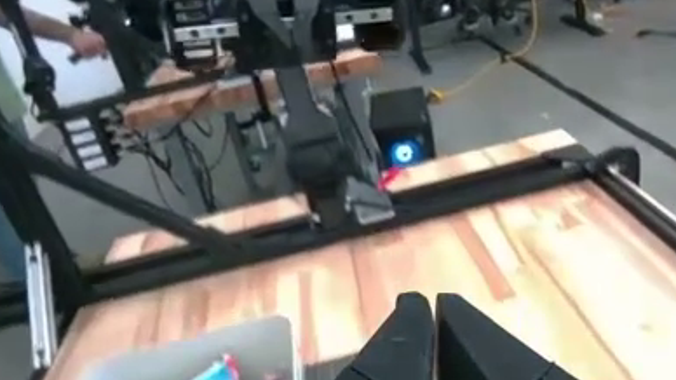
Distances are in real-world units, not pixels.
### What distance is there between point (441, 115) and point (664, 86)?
Straight line: 1300 mm.

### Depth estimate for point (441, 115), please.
Maybe 3548 mm.

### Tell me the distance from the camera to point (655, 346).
Roughly 484 mm from the viewpoint.

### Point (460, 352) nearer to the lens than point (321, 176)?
yes

